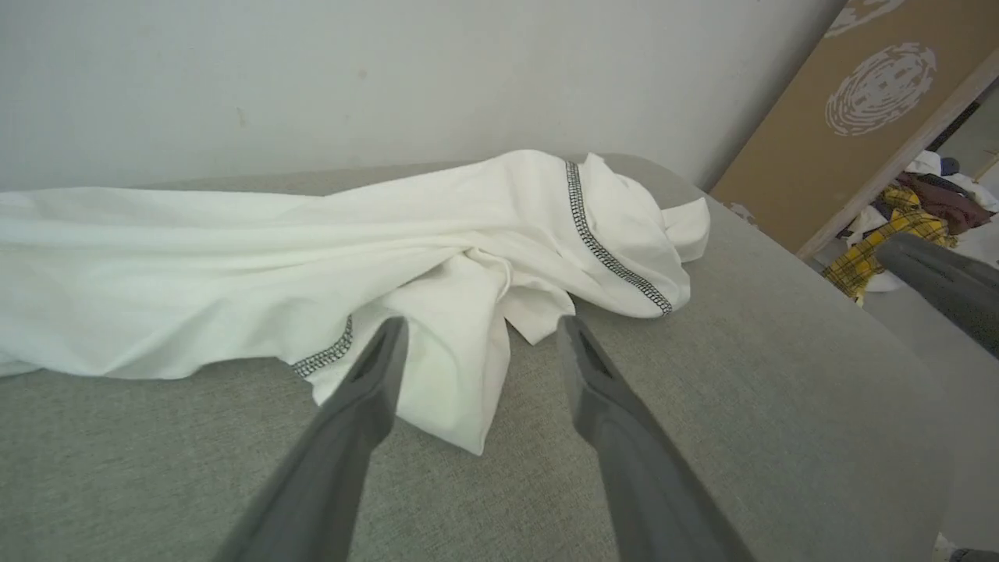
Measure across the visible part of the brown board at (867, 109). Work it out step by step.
Real span ≈ 21.7 cm
Opposite edges: (810, 55), (904, 144)
Apparent span = sqrt((904 - 810)^2 + (144 - 55)^2) = 129 px
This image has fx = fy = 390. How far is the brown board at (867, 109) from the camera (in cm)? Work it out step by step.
Distance = focal length * real span / apparent span = 390 * 21.7 / 129 = 65.6 cm
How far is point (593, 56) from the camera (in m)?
0.509
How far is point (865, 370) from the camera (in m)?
0.313
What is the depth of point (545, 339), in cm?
23.0
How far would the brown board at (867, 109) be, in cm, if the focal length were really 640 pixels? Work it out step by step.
Distance = focal length * real span / apparent span = 640 * 21.7 / 129 = 107.7 cm
